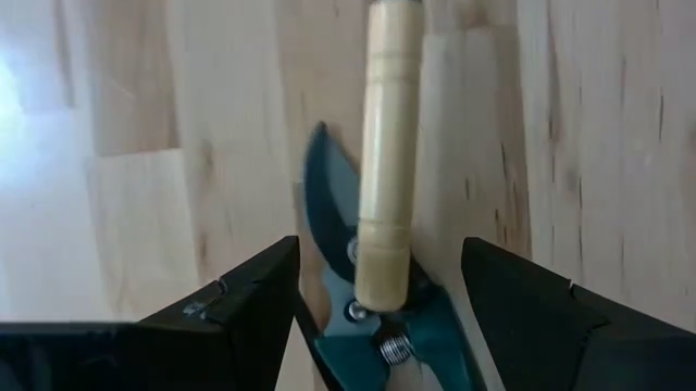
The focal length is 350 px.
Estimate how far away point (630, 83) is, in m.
0.123
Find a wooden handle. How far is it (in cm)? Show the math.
Location: (389, 125)
Edge pixels: (363, 154), (414, 156)
Size in pixels = sqrt((414 - 363)^2 + (156 - 154)^2) = 51 px
Physical size: about 1.5 cm
Distance from the camera = focal length * physical size / size in pixels = 350 * 1.5 / 51 = 10.3 cm
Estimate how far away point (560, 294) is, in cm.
6.9
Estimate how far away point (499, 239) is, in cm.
13.1
